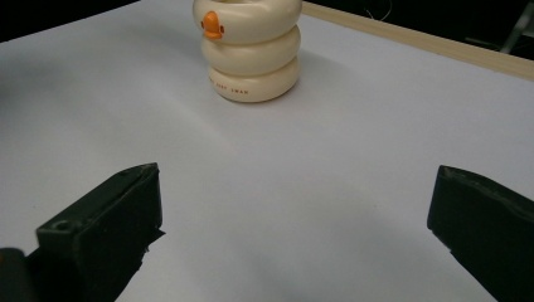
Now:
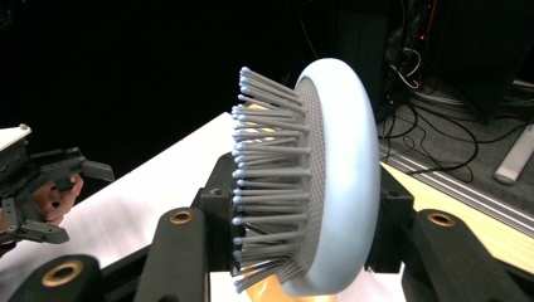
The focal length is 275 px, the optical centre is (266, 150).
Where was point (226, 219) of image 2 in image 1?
moved
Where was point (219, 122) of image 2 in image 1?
out of view
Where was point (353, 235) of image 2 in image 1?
moved
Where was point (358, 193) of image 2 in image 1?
moved
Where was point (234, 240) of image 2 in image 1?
moved
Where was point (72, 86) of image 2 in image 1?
out of view
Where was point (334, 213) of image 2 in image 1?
moved
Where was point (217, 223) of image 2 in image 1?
moved
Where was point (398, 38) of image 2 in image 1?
out of view
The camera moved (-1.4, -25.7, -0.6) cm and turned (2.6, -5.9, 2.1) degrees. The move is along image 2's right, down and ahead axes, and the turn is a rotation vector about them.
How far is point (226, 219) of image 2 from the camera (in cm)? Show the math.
In image 1: it moved, so can't triangulate
Depth ≈ 7.5 cm
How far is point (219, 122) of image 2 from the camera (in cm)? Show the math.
In image 1: out of view, so can't triangulate
Depth ≈ 62.5 cm
